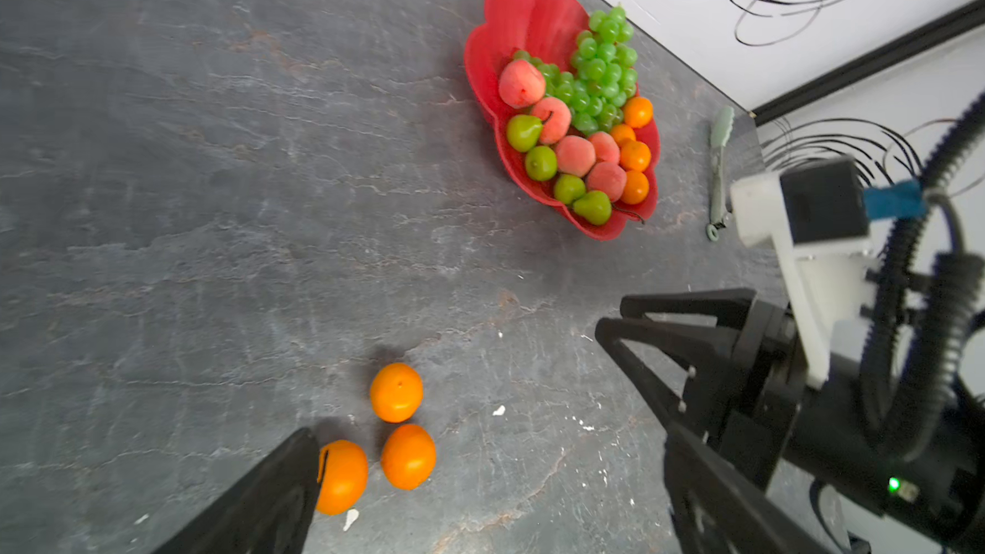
Prompt: I need to line up with the red fruit bowl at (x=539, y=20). How far sideways? Say it as you would aloud.
Response: right: two inches

Prompt: Would the red fruit bowl remain out ahead of the end effector after it moves 30 inches forward?
Response: no

